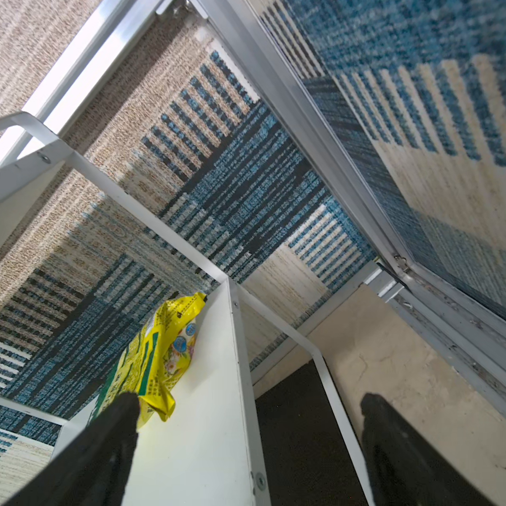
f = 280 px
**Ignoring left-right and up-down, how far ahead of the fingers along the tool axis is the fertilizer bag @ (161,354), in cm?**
9.8cm

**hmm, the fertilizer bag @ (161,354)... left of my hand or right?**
Left

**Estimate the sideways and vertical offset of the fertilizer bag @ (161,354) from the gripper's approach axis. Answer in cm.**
Left 6.8cm; down 7.5cm

